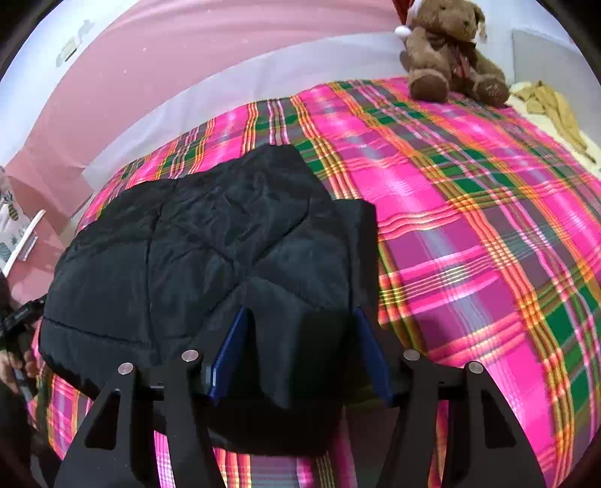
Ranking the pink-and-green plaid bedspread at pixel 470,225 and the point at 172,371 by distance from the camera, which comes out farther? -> the pink-and-green plaid bedspread at pixel 470,225
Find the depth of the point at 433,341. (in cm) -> about 13.8cm
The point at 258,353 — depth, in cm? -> about 10.8cm
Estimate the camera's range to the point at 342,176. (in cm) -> about 28.7cm
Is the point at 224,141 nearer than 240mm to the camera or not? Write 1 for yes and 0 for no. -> 0
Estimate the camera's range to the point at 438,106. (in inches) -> about 15.6in
